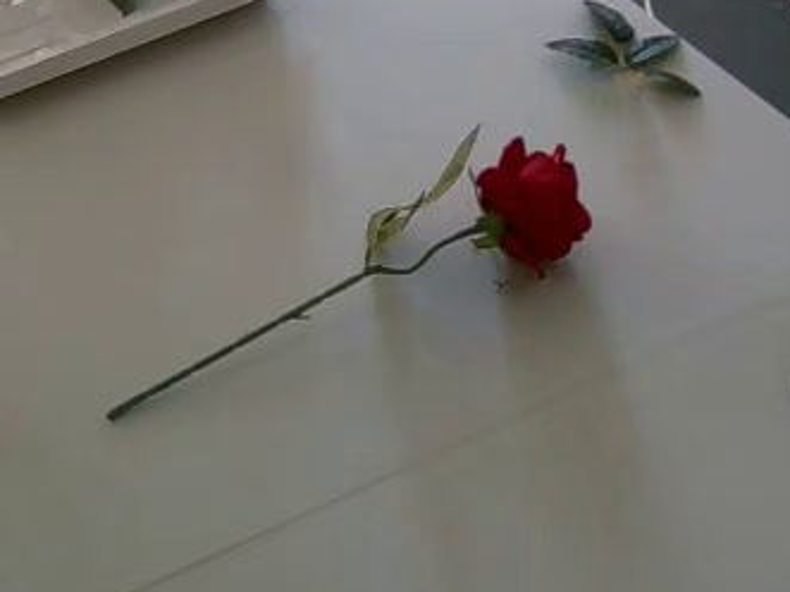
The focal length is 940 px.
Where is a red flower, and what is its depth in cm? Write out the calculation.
Location: (538, 206)
Edge pixels: (506, 147), (561, 256)
Span in pixels = √((561 − 506)² + (256 − 147)²) = 122 px
Real span ≈ 8.2 cm
Depth = focal length × real span / span in pixels = 940 × 8.2 / 122 = 63.2 cm
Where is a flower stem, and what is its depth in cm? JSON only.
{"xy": [375, 270], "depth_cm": 64.7}
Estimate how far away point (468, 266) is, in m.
0.64
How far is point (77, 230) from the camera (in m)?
0.73
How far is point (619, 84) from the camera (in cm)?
74.6
